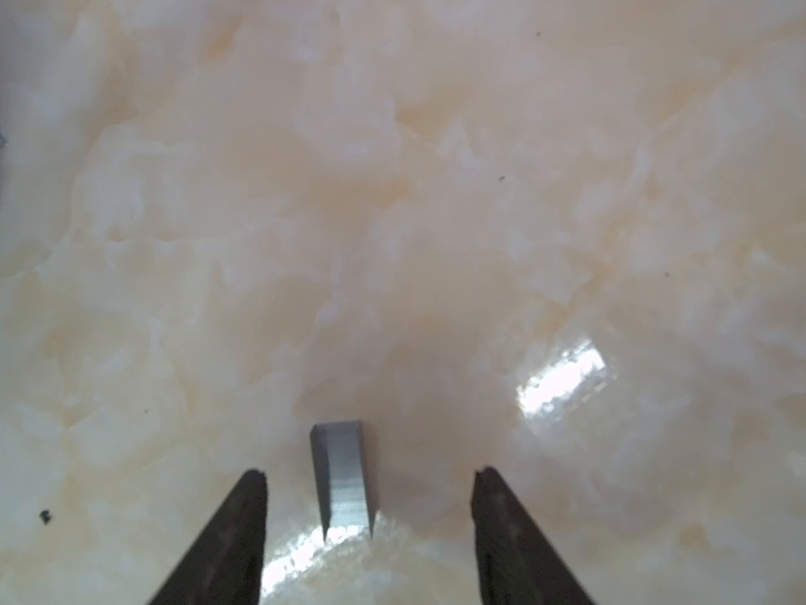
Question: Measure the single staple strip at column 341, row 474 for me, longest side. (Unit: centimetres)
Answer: Approx. 3.0 cm

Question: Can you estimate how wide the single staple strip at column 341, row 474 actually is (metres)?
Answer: Approx. 0.014 m

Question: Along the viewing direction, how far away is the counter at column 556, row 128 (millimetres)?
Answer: Approx. 106 mm

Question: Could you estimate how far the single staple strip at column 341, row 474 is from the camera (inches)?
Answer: Approx. 4.5 in

